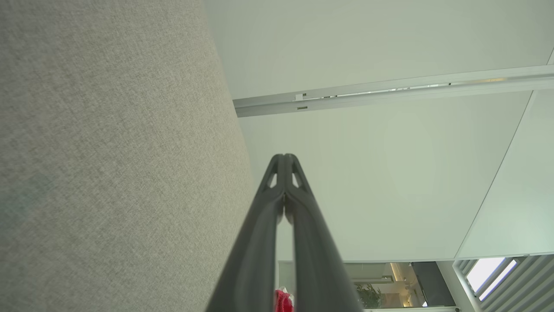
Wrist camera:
Query: Along the viewing direction, how far away is the point at (236,206)?
(1) 0.193 metres
(2) 0.103 metres
(3) 0.054 metres
(4) 0.364 metres
Result: (4)
Query: Is the point at (212,206) further away from the camera than the point at (69,226)?
(1) Yes
(2) No
Result: (1)
Query: Tell me how far into the scene the point at (484,248) sits, measured from the camera.
(1) 1.573 metres
(2) 1.068 metres
(3) 0.725 metres
Result: (2)
Query: Next, the distance between the point at (236,206) and the point at (282,83).
(1) 0.953 metres
(2) 0.217 metres
(3) 0.455 metres
Result: (3)
Query: what depth is the point at (495,186) at
(1) 1.820 metres
(2) 3.938 metres
(3) 0.841 metres
Result: (3)
